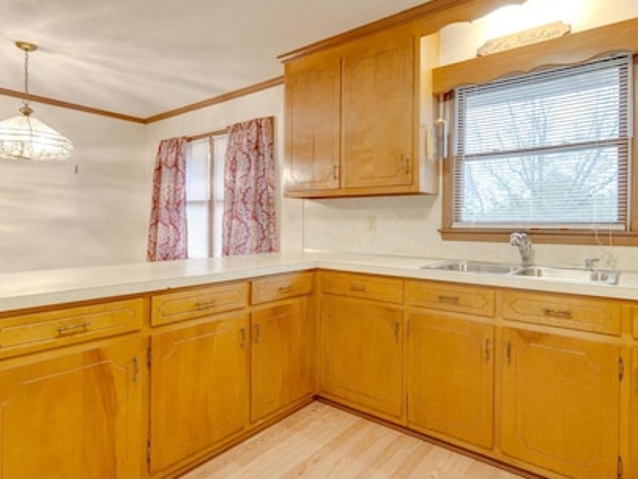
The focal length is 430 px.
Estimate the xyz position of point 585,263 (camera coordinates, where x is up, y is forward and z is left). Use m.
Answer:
(-0.13, 2.29, -1.41)

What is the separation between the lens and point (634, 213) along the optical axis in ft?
7.15

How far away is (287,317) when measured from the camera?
2560 millimetres

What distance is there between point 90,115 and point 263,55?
2710 millimetres

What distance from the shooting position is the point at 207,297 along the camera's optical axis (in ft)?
6.77

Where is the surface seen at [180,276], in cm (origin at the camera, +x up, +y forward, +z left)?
(-16, 193, 63)

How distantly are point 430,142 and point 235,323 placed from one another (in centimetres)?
163

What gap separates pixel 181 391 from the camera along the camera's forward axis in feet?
6.49

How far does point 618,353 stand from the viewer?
1.74 meters

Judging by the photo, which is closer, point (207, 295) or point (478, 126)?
point (207, 295)

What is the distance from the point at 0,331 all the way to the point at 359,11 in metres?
2.42

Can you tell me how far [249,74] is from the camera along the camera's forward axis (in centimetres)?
373

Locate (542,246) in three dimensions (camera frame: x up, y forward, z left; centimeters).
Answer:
(-4, 246, -128)

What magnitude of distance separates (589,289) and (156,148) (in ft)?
15.9

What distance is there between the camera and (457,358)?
7.16 feet

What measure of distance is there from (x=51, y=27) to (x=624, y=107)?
3497 millimetres

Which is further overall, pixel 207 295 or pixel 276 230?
pixel 276 230

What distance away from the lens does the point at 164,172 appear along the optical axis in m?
4.95

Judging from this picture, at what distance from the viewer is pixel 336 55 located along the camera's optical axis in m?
2.92

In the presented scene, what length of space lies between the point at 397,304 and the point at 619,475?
1159 mm

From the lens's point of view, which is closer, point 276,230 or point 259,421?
point 259,421

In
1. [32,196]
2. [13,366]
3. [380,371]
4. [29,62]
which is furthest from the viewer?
[32,196]

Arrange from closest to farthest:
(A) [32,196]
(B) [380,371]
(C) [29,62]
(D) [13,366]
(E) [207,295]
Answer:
(D) [13,366], (E) [207,295], (B) [380,371], (C) [29,62], (A) [32,196]
